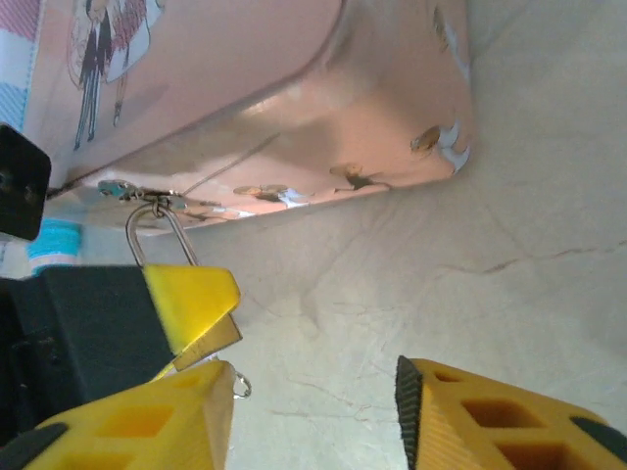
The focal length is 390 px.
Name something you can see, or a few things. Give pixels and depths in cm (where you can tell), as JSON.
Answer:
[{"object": "tiny wire ring", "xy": [240, 388]}, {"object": "padlock", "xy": [212, 338]}, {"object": "metal clasp", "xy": [147, 193], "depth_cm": 17.8}, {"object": "printed cartoon couple", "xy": [97, 49], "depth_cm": 18.6}, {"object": "pink tin", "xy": [324, 107], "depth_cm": 10.0}]

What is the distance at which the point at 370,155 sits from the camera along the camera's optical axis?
0.424 ft

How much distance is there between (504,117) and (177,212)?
159 mm

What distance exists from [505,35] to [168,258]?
0.243 metres

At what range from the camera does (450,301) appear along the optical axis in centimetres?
15.1

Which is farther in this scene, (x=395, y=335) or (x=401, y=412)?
(x=395, y=335)

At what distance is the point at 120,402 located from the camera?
0.071 meters

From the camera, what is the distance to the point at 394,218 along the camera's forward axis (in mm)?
170

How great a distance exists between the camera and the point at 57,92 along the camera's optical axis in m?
0.218

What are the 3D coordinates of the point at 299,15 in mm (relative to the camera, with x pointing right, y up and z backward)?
(-2, 54, -93)

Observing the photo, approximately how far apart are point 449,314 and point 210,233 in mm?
161

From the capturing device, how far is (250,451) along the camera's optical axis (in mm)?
208

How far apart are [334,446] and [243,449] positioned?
0.209 ft

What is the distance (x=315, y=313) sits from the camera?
191mm

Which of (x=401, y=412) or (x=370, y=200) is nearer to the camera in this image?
(x=401, y=412)

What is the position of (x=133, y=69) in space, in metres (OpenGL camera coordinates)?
(-0.071, 0.068, -0.155)

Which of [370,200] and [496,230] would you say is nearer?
[496,230]

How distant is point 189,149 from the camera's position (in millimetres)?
129
